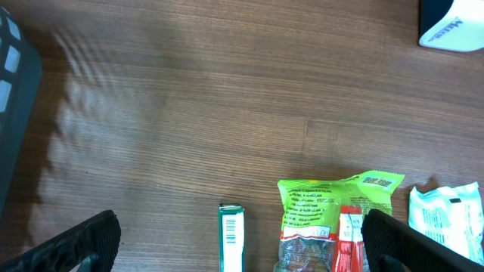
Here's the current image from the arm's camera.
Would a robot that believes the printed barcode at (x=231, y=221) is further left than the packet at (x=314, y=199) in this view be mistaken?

no

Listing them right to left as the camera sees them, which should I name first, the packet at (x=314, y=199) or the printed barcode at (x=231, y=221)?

the packet

